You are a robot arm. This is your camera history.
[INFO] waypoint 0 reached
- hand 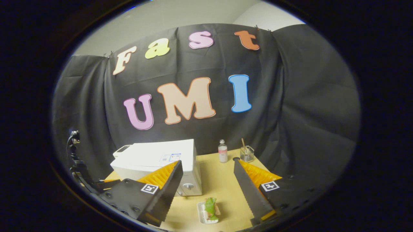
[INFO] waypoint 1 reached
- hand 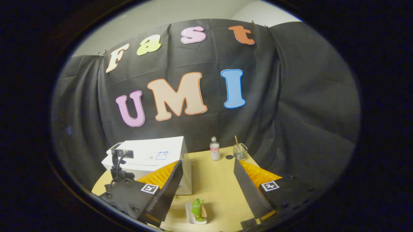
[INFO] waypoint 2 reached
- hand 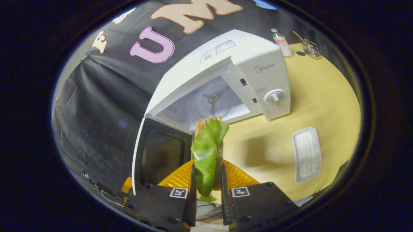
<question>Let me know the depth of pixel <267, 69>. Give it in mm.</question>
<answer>125 millimetres</answer>
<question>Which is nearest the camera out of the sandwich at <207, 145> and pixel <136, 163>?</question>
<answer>the sandwich at <207, 145></answer>
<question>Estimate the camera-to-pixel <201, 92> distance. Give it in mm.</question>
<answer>499 millimetres</answer>
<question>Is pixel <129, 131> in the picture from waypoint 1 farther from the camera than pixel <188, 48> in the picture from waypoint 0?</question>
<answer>yes</answer>
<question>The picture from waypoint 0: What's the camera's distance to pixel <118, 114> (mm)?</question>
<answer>653 millimetres</answer>
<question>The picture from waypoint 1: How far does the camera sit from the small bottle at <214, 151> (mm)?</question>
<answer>636 millimetres</answer>
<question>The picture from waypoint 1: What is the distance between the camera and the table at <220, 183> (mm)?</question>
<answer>443 millimetres</answer>
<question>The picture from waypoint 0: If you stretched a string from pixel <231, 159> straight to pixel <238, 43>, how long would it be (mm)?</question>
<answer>1019 millimetres</answer>
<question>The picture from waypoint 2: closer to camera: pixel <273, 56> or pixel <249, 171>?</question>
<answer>pixel <273, 56></answer>
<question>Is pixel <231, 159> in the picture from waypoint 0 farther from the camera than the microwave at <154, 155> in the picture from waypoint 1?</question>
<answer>yes</answer>
